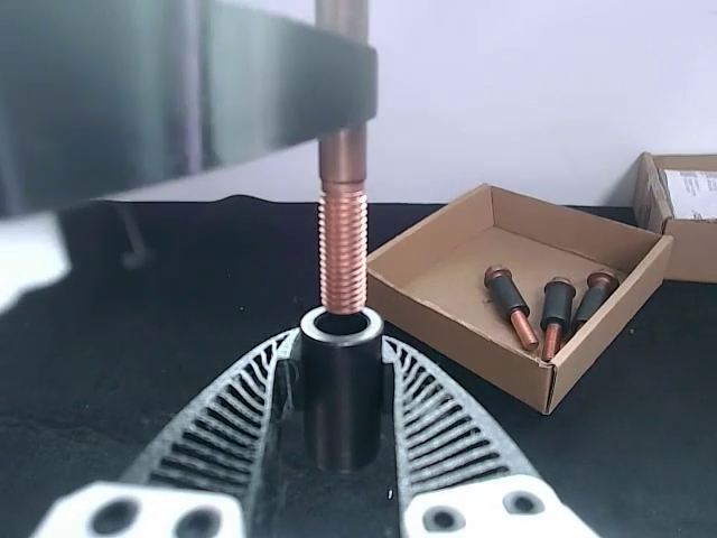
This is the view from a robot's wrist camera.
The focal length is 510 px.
Operator: If this photo were flipped horizontally, which side would the black cloth at pixel <110, 348> be on, left or right?
[A] left [B] right
Robot: B
Operator: Which side of the frame should the arm head for if it wants to touch the bolt at pixel <506, 297>: left or right?
[A] right [B] left
Robot: A
